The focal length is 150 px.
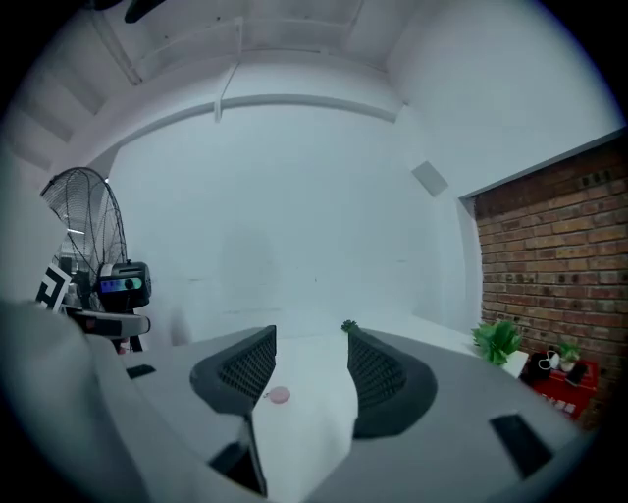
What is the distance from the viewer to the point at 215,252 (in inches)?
22.58

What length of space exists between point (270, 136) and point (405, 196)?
0.831 meters

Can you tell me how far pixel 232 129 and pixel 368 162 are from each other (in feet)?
2.611

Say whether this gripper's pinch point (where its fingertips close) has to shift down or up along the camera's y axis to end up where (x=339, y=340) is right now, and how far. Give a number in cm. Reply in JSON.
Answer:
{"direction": "down", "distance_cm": 29.6}

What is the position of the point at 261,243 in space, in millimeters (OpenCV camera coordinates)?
(-227, -51, 610)

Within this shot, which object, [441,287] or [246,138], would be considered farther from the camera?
[441,287]

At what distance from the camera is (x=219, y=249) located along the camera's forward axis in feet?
1.894

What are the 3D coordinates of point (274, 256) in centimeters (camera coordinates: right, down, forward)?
(-17.1, 0.7, 61.4)

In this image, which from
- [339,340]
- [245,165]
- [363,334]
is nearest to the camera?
[363,334]

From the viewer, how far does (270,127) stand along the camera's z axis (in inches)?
25.73

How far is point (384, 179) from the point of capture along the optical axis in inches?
29.08

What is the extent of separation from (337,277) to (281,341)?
0.368 m

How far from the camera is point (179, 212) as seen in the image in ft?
1.811

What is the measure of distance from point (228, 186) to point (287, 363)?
0.771 meters

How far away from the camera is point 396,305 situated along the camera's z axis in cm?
68.8

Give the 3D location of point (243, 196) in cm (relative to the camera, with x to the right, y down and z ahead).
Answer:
(-32.2, -26.5, 61.1)

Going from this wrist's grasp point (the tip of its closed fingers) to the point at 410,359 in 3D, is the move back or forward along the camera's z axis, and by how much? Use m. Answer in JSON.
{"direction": "back", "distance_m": 0.056}

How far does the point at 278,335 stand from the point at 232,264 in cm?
36.2

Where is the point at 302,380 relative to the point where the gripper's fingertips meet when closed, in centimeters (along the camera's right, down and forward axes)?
(-2.6, 29.4, 23.1)

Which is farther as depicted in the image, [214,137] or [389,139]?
[389,139]

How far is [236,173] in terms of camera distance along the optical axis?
0.611m

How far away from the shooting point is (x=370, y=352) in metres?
0.069

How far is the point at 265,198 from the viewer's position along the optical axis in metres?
0.626

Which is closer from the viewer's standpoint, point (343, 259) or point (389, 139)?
point (343, 259)

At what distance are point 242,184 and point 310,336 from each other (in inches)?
29.89

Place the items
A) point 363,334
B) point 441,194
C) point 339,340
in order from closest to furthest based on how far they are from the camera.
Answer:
point 363,334 → point 339,340 → point 441,194

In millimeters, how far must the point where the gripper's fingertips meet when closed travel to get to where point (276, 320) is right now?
559
